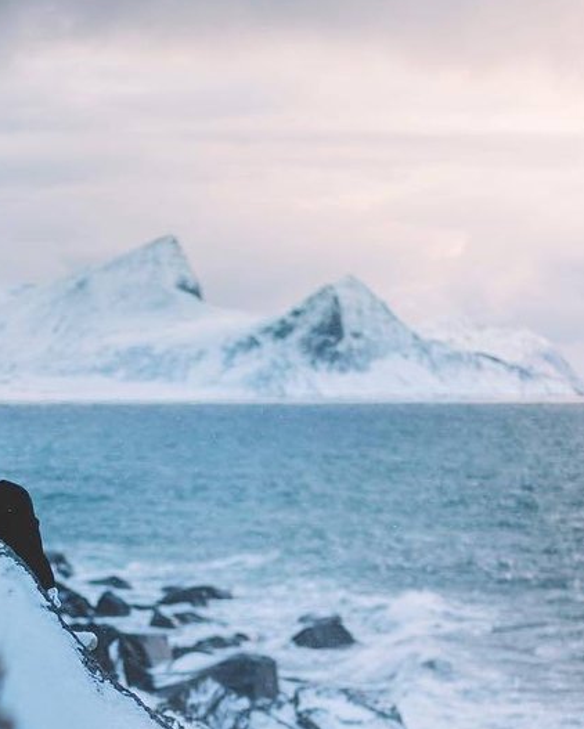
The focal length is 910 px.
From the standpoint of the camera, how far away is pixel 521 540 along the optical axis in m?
33.5

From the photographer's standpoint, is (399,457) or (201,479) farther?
(399,457)

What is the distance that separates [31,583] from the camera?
4.02 meters

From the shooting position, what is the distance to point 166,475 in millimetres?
55959

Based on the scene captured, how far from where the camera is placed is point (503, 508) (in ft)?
142

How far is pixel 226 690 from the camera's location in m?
10.1

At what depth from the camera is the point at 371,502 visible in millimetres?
44473

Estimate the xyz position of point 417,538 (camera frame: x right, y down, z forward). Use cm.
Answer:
(452, 648, 3335)

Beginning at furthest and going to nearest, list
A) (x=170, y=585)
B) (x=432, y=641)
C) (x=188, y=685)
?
(x=170, y=585), (x=432, y=641), (x=188, y=685)

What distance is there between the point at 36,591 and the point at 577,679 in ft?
49.6

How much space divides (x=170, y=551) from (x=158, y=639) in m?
14.9

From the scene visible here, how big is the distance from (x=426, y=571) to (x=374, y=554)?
3.26m

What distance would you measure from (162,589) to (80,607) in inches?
189

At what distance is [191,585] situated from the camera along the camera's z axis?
24.1m

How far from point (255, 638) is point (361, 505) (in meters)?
24.8

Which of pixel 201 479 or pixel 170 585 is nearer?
pixel 170 585

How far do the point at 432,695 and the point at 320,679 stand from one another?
204 cm

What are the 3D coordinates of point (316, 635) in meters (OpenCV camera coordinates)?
(0.52, 5.66, 18.42)

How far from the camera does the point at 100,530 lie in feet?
112

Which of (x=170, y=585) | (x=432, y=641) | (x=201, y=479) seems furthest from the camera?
(x=201, y=479)

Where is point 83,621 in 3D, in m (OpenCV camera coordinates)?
(-4.21, 5.22, 17.49)

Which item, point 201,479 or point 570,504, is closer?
point 570,504

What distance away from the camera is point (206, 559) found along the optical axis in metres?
28.9
